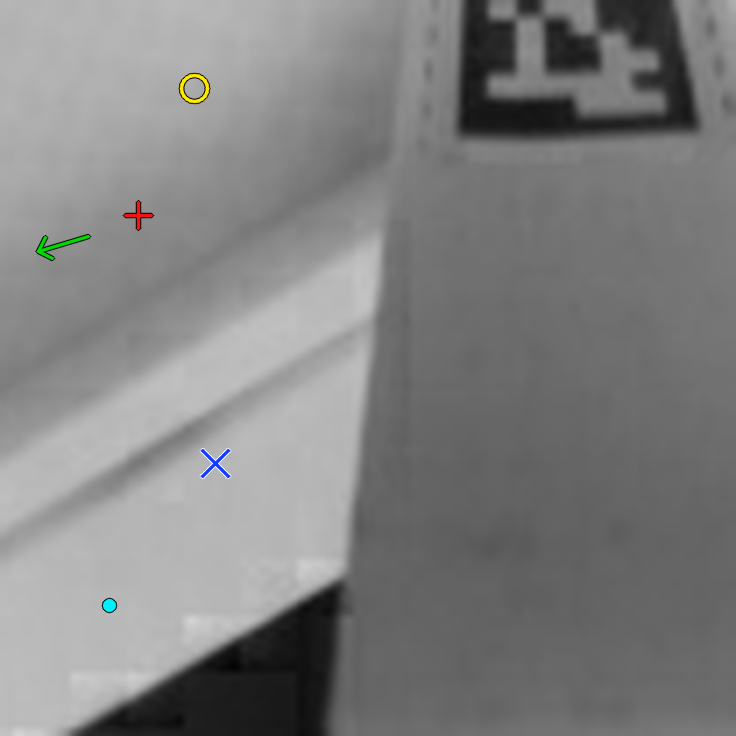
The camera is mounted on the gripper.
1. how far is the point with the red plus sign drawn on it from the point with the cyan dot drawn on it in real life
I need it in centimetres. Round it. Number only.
4
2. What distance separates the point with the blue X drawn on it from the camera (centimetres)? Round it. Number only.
19
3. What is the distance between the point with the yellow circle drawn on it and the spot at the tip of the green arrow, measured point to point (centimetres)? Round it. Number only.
3
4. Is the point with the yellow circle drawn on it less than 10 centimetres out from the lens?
no
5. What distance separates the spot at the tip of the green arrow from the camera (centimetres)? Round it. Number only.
21
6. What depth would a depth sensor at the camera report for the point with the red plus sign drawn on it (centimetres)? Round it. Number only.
21
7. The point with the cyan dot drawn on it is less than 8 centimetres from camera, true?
no
